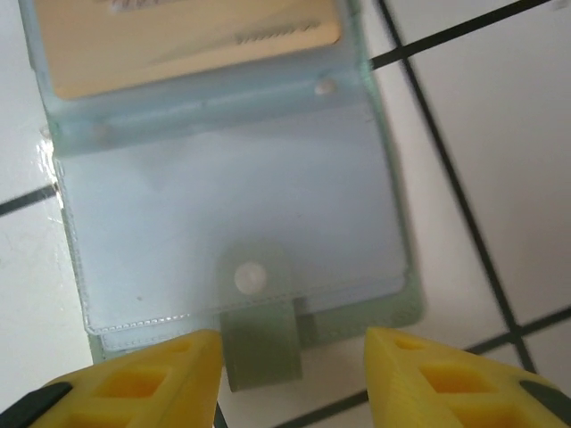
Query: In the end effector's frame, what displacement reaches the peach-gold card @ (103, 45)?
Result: 5.8 centimeters left, 7.2 centimeters up, 5.1 centimeters forward
